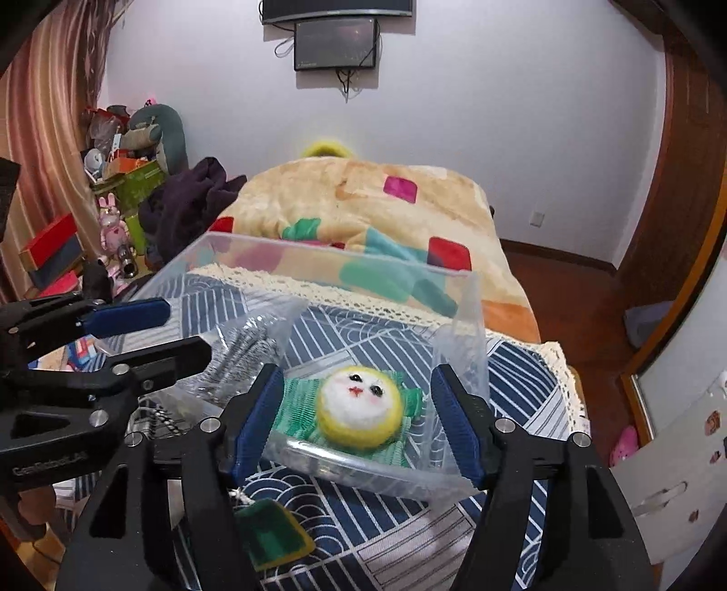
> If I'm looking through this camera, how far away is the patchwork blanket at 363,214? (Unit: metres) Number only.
0.554
